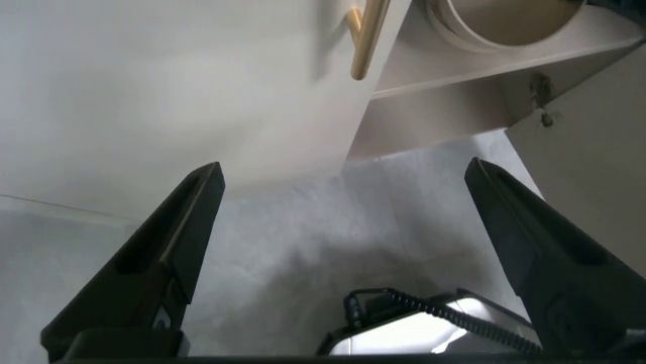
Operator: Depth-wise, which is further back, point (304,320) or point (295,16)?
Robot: point (304,320)
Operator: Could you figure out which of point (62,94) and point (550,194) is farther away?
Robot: point (550,194)
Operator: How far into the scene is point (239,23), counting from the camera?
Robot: 20.8 centimeters
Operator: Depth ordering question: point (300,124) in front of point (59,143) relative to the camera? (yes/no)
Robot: no
